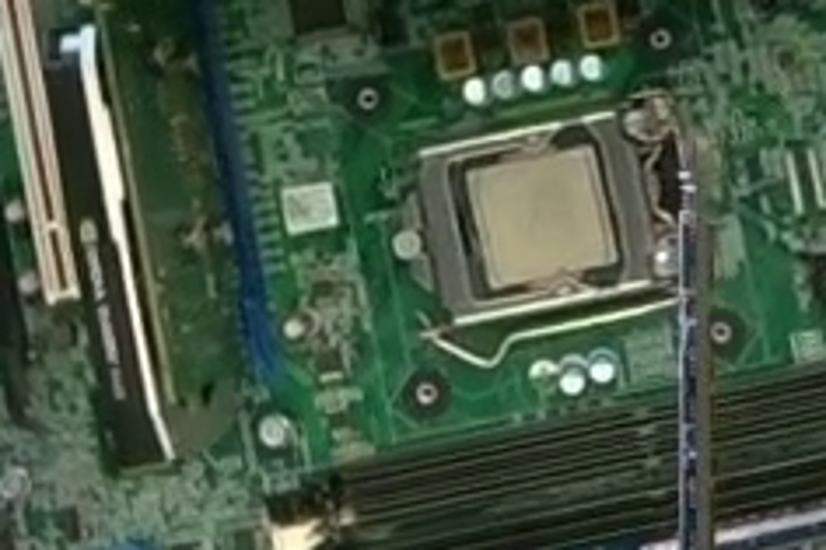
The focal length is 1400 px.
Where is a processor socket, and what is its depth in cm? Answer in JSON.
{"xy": [537, 215], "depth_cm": 34.3}
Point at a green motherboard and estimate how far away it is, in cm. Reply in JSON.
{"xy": [295, 134], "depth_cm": 34.9}
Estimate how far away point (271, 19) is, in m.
0.350
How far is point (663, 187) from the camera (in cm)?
34.3
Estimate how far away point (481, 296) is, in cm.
34.3
